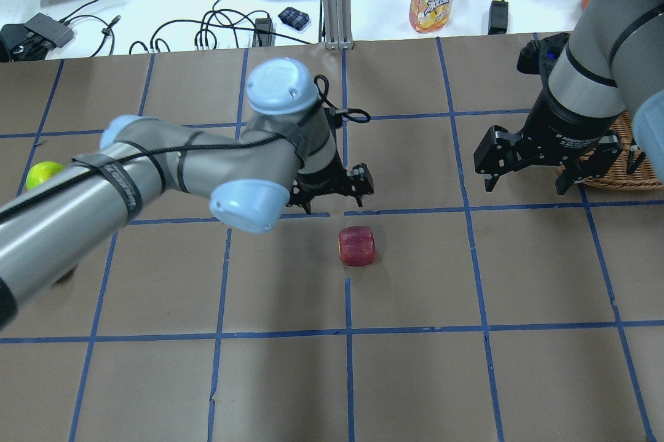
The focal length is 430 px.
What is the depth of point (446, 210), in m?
0.873
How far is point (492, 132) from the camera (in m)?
0.486
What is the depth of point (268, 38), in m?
1.183
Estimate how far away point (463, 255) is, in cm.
83.2
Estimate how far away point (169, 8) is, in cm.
128.6
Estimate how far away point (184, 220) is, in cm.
89.9
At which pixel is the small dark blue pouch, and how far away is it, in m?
(297, 19), 1.204 m
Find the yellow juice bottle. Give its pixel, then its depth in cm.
(425, 16), 113.9 cm
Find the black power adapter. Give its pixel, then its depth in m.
(498, 11), 1.182 m
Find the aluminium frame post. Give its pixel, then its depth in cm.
(336, 14), 97.2 cm
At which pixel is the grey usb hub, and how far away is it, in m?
(53, 31), 1.226 m
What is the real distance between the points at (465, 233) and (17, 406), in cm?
88.5
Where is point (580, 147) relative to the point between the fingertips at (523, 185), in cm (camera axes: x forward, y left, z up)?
-13.1, 0.0, 2.8
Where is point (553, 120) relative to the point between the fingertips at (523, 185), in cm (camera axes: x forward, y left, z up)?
-14.7, 3.4, 5.1
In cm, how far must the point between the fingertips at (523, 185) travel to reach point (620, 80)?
26.5
